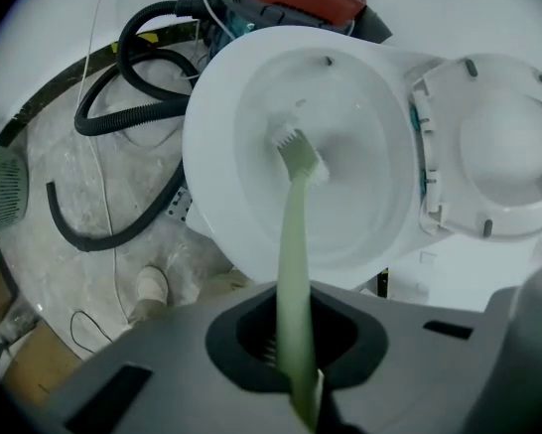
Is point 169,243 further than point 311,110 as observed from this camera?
Yes

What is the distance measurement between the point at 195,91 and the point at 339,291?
0.562 feet

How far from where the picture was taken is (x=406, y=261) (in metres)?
0.677

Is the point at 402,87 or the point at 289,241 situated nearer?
the point at 289,241

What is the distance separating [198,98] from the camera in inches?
3.61

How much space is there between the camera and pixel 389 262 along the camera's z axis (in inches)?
8.24

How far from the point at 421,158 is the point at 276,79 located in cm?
33.1

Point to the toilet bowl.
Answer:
(209, 154)

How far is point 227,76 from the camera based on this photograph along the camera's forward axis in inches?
3.64

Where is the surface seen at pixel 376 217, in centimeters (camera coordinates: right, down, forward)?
(22.9, 0.2, 27.8)

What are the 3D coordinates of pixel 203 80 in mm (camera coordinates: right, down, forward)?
(-56, -104, 88)

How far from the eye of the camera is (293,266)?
95 mm

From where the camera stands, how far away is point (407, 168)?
230 mm

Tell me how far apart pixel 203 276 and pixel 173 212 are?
233 millimetres

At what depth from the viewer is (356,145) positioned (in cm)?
29.5

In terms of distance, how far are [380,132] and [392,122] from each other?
35 millimetres

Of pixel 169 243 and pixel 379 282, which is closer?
pixel 169 243

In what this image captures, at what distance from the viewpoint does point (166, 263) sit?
446 millimetres
